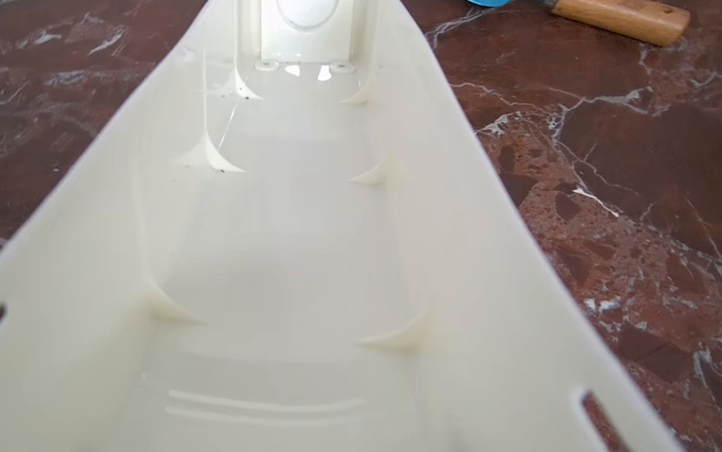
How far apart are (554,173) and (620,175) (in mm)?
38

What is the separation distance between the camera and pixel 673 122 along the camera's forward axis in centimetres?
32.9

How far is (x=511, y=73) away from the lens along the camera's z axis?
1.101ft

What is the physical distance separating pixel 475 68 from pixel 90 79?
0.984 feet

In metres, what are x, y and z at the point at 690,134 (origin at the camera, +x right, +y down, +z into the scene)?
(0.204, -0.055, 0.325)

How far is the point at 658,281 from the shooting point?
0.28 metres

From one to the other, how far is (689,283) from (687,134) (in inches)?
3.90

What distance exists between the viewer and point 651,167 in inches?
12.30

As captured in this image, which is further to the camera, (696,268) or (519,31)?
(519,31)

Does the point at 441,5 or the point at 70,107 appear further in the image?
the point at 441,5

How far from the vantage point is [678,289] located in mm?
280

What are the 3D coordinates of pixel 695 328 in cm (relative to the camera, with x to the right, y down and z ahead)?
(17.2, 5.1, 27.2)

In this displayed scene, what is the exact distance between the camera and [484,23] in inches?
13.94

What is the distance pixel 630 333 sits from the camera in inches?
10.48

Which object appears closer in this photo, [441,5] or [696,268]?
[696,268]

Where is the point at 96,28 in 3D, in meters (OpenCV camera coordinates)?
(-0.229, -0.162, 0.323)

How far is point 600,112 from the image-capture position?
1.074 ft

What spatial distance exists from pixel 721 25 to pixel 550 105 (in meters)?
0.14

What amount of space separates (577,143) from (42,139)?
0.38m

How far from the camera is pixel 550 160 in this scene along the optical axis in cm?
30.8
